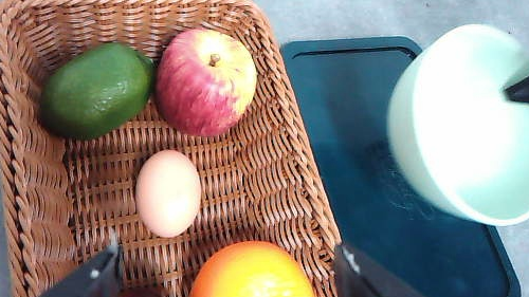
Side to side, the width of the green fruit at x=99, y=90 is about 5 centimeters.
